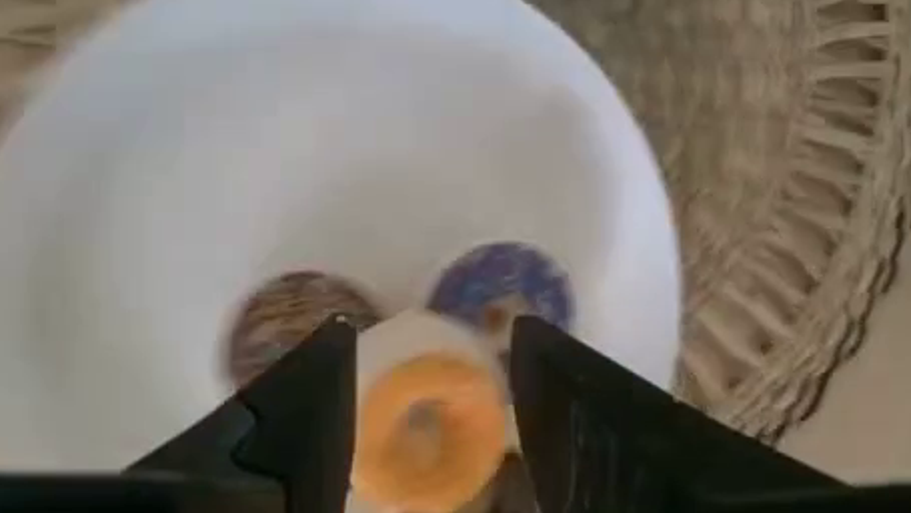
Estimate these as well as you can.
Suppose the orange donut seen at x=427, y=433 is dragged straight away from the brown donut seen at x=281, y=317. Which way does it move in the camera's view, right or left?
=> Right.
With x set to the orange donut seen at x=427, y=433's center column, would img[:, :x] contain the brown donut seen at x=281, y=317's center?
=> Yes.
I want a half-size crop that excludes the part of the white plate seen at x=237, y=133. Which half do I discard, left or right?
=> Left.
If the items were numbered upward starting from the bottom of the picture, which of the orange donut seen at x=427, y=433 or the brown donut seen at x=281, y=317 gets the smaller number?
=> The orange donut.
To crop the orange donut seen at x=427, y=433 out of the photo while keeping the brown donut seen at x=281, y=317, which edge should you trim from: top or bottom?
=> Bottom.
